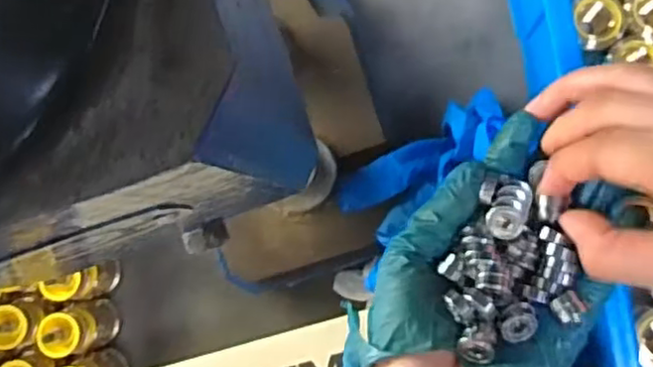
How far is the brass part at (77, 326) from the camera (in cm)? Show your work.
Endpoints: (35, 346), (117, 312)
Real size ≈ 5.5 cm
Size in the image = √((117 − 35)² + (346 − 312)²) = 89 px
Focal length ≈ 660 px
Distance from the camera = focal length × real size ÷ size in the image = 660 × 5.5 ÷ 89 = 40.8 cm
